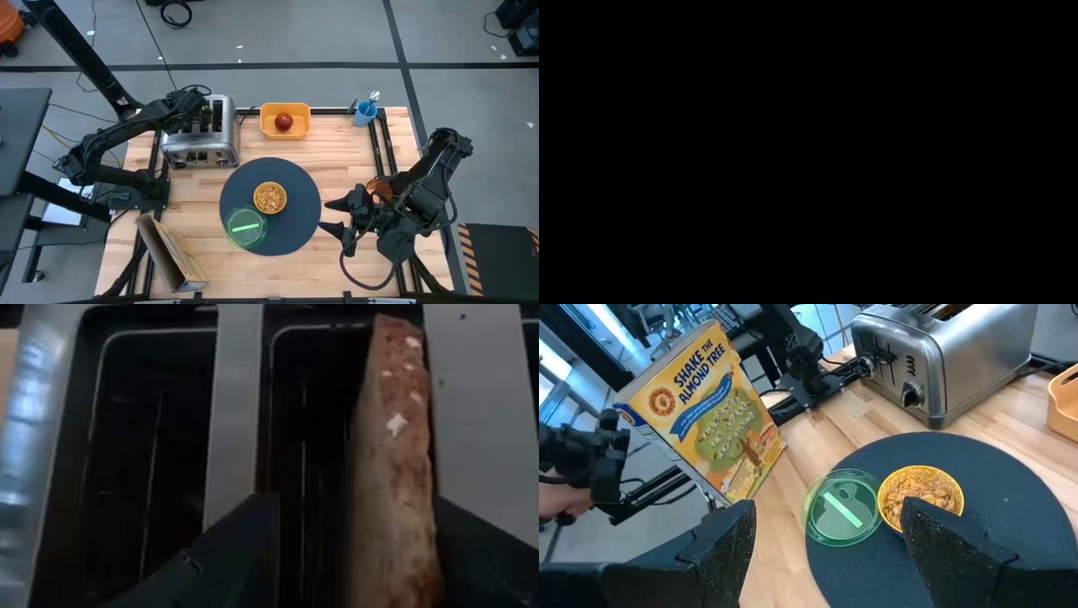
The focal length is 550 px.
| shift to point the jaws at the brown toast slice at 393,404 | Right by 0.5 centimeters, up by 2.7 centimeters |
